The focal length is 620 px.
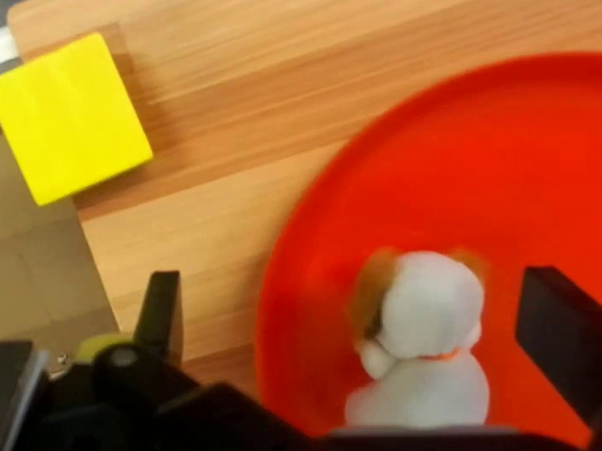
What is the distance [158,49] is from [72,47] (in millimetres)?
32

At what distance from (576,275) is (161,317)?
5.92 inches

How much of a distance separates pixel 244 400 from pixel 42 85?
0.429 ft

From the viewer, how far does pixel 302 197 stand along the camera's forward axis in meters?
0.203

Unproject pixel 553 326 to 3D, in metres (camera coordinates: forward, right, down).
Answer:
(0.150, 0.058, 0.024)

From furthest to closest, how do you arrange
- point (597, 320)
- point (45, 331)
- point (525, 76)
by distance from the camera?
point (45, 331)
point (525, 76)
point (597, 320)

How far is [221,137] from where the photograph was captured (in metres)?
0.210

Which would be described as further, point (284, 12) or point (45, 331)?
point (45, 331)

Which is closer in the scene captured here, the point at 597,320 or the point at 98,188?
the point at 597,320

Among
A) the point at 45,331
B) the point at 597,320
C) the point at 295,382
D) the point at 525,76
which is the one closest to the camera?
the point at 597,320

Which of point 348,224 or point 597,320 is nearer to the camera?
point 597,320

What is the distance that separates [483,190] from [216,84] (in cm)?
9.5

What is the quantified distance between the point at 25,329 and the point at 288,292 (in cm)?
18.9

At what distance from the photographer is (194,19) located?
20.2 centimetres

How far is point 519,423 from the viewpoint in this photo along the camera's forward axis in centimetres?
22.7

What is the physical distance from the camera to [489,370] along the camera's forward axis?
225mm

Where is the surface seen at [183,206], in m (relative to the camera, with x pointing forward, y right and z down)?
(0.215, -0.041, -0.007)

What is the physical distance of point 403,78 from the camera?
0.207 metres

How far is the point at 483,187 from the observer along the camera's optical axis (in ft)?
0.694

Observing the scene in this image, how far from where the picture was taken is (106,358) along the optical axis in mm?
110

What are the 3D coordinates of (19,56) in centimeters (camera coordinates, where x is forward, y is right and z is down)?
(20.4, -9.5, -5.8)

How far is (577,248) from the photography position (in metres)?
0.216

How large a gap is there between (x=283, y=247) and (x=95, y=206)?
0.225 ft
